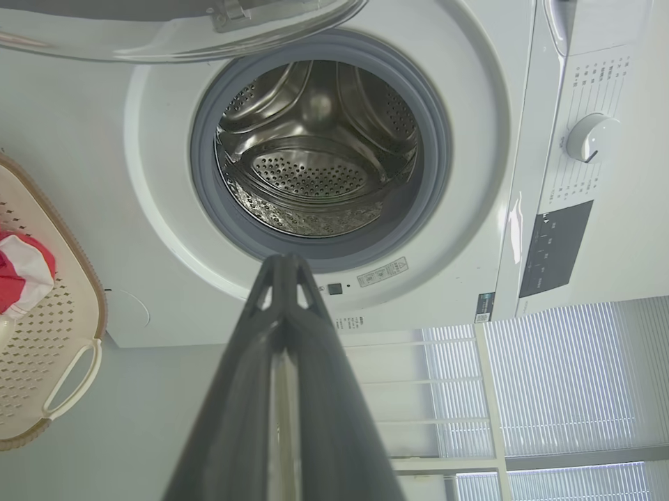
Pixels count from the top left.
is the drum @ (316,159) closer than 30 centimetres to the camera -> no
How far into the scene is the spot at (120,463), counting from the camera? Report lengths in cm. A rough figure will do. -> Estimated at 66 centimetres.
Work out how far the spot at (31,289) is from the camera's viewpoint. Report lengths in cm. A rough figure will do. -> That's 42 centimetres.
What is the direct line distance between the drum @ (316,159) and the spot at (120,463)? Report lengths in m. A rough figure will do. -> Looks like 0.80 metres.
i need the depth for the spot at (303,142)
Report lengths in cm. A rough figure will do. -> About 82 centimetres.
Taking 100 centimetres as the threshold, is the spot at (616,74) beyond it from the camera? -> no
